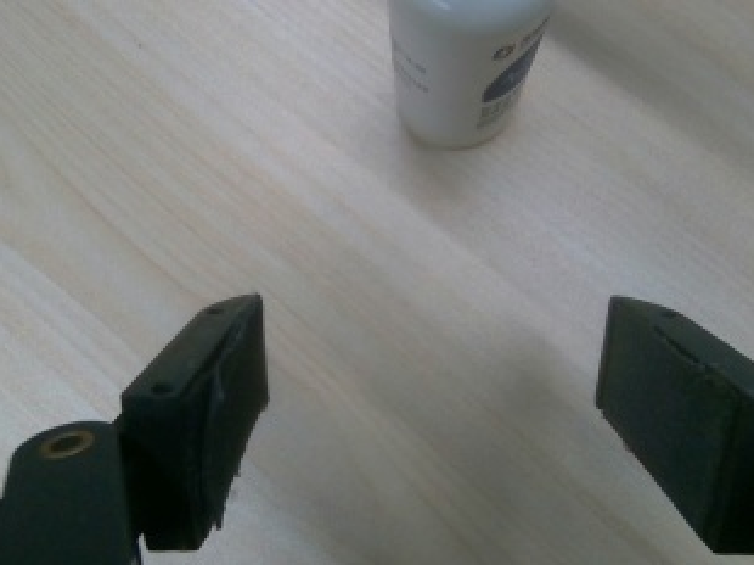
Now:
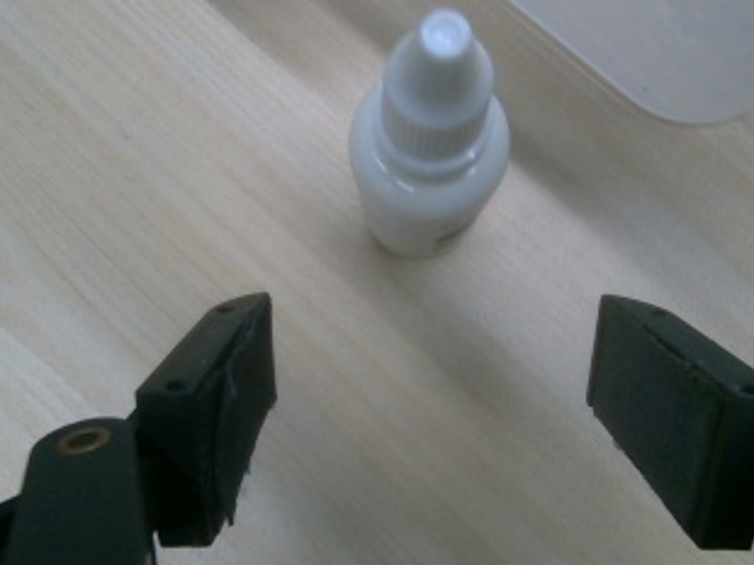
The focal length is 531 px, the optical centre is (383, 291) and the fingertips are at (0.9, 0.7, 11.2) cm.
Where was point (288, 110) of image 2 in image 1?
[308, 5]
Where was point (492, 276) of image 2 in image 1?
[542, 163]
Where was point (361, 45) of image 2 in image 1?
out of view
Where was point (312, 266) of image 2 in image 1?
[341, 164]
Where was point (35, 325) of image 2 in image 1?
[47, 245]
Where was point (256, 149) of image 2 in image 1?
[276, 47]
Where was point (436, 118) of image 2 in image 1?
out of view
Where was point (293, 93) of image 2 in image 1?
out of view
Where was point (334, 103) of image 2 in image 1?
out of view
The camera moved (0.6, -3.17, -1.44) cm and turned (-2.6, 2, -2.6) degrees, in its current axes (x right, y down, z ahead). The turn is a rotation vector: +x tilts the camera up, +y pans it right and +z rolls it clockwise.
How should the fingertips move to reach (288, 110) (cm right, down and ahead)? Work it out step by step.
In image 1: (308, 5)
Lens distortion: small
Corrected for the turn = (308, 5) rotated by (2.6, -2, 2.6) degrees = (301, -32)
Parallax in y = -32 − 110 = -142 px
Pixels from centre = -32 − 291 = -323 px
Depth = (focal length × move down − pixels from centre × move ahead) ÷ parallax = (531 × (-3.17) − (-323) × (-1.44)) ÷ (-142) = (-1683.27 − 465.12) ÷ (-142) = -2148.39 ÷ (-142) = 15.1 cm
Right of the camera = (x − centre x) × depth ÷ focal length = (288 − 383) × 15.1 ÷ 531 = -2.7 cm
Down from the camera = (y − centre y) × depth ÷ focal length = (110 − 291) × 15.1 ÷ 531 = -5.1 cm
From the fingertips = (right, down, depth) − fingertips = (-2.7, -5.1, 15.1) − (0.9, 0.7, 11.2) = (-3.6, -5.8, 3.9) cm
Would the fingertips close on that exact spot? no
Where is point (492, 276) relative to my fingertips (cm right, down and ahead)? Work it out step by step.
In image 1: (542, 163)
Lens distortion: small
Corrected for the turn = (542, 163) rotated by (2.6, -2, 2.6) degrees = (530, 146)
Parallax in y = 146 − 276 = -130 px
Pixels from centre = 146 − 291 = -145 px
Depth = (focal length × move down − pixels from centre × move ahead) ÷ parallax = (531 × (-3.17) − (-145) × (-1.44)) ÷ (-130) = (-1683.27 − 208.8) ÷ (-130) = -1892.07 ÷ (-130) = 14.6 cm
Right of the camera = (x − centre x) × depth ÷ focal length = (492 − 383) × 14.6 ÷ 531 = 3.0 cm
Down from the camera = (y − centre y) × depth ÷ focal length = (276 − 291) × 14.6 ÷ 531 = -0.4 cm
From the fingertips = (right, down, depth) − fingertips = (3.0, -0.4, 14.6) − (0.9, 0.7, 11.2) = (2.1, -1.1, 3.4) cm
Would the fingertips close on that exact spot? no
